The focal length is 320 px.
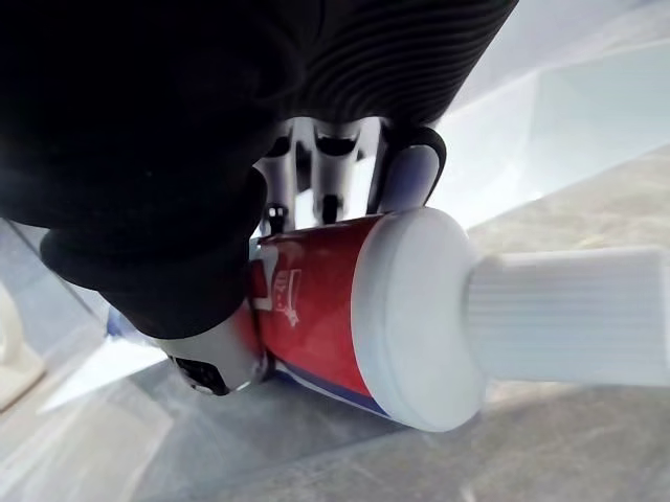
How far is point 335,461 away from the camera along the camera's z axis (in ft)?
0.336

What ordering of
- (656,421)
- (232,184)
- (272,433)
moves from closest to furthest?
1. (232,184)
2. (656,421)
3. (272,433)

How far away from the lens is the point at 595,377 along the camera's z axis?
0.204ft

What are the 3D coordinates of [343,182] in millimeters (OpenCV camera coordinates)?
(7, -31, 122)

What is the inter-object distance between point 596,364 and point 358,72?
0.245 ft

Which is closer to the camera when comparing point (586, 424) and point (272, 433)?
point (586, 424)

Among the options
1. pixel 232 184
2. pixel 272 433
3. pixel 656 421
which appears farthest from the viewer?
pixel 272 433

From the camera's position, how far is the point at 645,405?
8.2 centimetres

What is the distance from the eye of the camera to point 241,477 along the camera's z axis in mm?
117

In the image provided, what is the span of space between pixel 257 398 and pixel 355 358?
81mm

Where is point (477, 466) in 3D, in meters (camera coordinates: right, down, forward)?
(0.043, 0.059, 0.089)

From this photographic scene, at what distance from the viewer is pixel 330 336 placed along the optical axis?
0.244 ft

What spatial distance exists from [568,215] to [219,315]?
177 mm

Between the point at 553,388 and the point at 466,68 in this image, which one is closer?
the point at 466,68

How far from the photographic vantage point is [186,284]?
6.8cm

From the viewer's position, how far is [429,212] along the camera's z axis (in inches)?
2.97

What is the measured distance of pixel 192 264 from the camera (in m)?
0.064

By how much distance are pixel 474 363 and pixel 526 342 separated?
0.013m

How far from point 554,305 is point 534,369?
0.047 feet

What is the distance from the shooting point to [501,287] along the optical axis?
72mm

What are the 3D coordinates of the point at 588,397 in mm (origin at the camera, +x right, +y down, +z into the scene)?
(72, 38, 86)

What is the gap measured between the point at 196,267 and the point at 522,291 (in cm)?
7.0

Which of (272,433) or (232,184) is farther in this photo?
(272,433)
